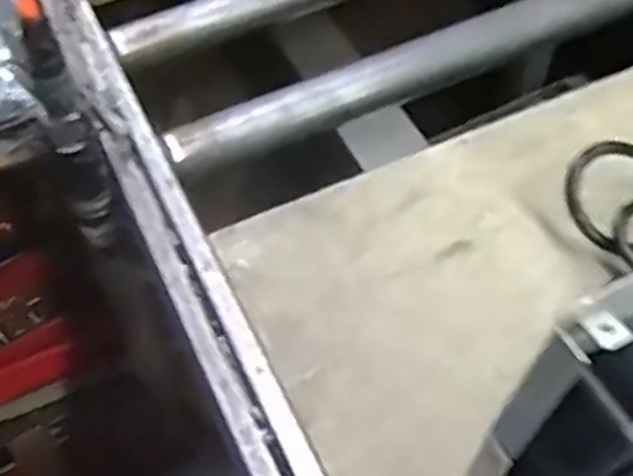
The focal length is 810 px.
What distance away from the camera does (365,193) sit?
0.62m

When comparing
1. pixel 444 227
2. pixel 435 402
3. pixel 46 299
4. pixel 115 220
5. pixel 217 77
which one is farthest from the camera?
pixel 46 299

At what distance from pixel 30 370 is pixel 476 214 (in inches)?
21.60

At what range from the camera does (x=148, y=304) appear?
950 millimetres

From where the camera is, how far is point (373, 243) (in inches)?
23.40

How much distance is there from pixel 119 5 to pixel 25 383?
0.44m

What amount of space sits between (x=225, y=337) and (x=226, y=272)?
4.8cm

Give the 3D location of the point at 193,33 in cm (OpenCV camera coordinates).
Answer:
(-12.1, -20.2, 78.0)

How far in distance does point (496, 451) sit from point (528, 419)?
37 millimetres

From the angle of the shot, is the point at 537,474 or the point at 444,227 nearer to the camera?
the point at 537,474

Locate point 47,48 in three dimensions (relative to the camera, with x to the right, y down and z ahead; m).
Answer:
(-0.180, -0.127, 0.518)

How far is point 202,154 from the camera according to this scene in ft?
2.25

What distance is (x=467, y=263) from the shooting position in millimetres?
587

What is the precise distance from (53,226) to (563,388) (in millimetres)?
759

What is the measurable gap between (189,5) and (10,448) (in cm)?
58.8

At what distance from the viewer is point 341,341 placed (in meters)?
0.55

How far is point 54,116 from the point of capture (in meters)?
0.56

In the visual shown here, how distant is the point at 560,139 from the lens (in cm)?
64.8

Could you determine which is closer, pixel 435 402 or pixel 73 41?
pixel 435 402

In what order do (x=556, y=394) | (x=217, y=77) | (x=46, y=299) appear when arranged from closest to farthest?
(x=556, y=394) → (x=217, y=77) → (x=46, y=299)

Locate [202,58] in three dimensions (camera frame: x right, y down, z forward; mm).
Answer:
(-117, -185, 818)

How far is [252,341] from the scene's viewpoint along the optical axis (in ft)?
1.78

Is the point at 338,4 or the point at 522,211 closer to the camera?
the point at 522,211
